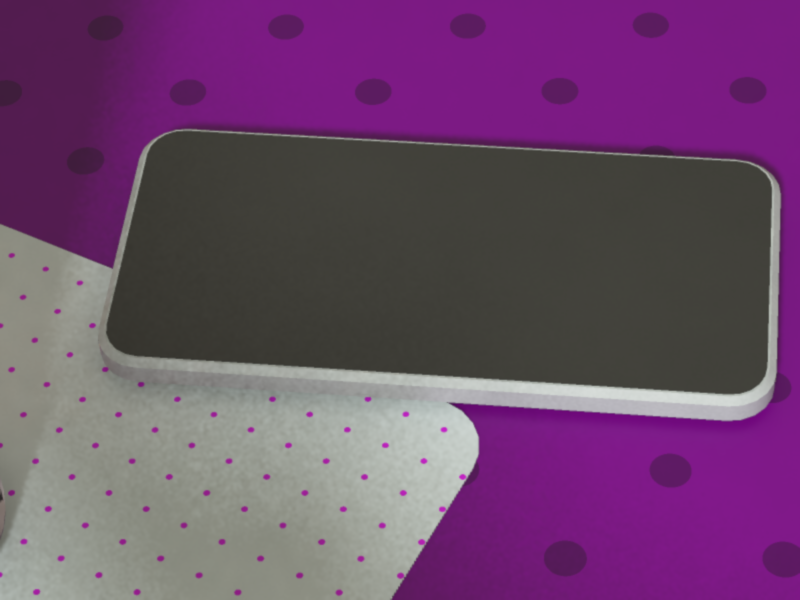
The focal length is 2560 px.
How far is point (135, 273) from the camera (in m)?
0.57
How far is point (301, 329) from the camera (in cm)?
55.9
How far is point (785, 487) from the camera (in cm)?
53.8
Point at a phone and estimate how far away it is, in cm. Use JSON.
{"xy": [449, 274], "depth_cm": 56.8}
